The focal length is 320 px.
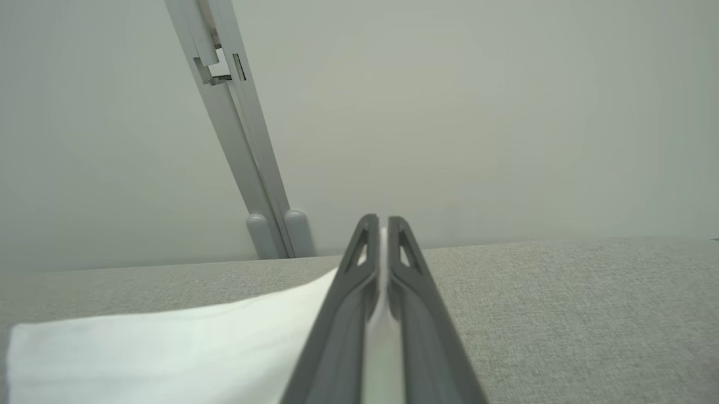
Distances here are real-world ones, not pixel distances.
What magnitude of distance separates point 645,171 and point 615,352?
0.501 metres

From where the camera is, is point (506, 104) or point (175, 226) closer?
point (506, 104)

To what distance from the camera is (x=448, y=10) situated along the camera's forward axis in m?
0.415

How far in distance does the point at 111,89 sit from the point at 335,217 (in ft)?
1.285

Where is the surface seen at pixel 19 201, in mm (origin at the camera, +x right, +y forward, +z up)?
(-617, 580, 1)

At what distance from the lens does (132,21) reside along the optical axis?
1.377ft

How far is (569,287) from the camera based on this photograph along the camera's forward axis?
0.248 m

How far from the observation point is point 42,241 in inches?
24.92

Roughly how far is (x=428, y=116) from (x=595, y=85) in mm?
251

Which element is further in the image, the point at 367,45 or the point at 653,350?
the point at 367,45

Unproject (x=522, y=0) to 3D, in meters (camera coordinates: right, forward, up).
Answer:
(0.213, 0.407, 0.263)

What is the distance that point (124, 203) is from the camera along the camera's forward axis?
1.909 feet

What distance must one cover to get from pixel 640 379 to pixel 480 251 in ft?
0.484

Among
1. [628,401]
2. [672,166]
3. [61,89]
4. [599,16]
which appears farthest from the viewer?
[672,166]

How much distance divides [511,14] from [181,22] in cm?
43.6

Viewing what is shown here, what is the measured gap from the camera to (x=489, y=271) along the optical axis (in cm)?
27.8

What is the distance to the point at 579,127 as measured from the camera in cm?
49.6

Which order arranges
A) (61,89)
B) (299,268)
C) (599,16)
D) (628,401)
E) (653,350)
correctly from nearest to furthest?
(628,401), (653,350), (299,268), (599,16), (61,89)

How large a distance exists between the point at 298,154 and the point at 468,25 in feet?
1.025

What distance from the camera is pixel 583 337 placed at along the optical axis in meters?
0.209

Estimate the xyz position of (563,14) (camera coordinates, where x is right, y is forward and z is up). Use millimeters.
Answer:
(273, 413, 252)

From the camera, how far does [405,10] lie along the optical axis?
0.415 metres

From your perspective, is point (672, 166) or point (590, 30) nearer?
point (590, 30)
